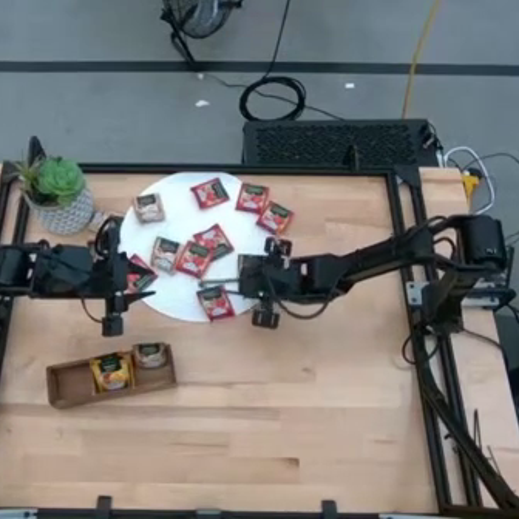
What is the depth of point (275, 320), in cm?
98.9
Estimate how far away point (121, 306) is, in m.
0.819
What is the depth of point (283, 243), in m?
0.990
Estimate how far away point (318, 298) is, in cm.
83.1
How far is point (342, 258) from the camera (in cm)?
80.5
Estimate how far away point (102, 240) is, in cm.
84.9
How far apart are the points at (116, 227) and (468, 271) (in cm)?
54.1
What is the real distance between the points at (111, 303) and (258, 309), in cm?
30.3
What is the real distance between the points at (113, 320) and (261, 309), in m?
0.317
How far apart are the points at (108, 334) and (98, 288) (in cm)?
8.0
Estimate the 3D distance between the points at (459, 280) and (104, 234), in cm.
58.0
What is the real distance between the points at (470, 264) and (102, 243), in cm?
56.6
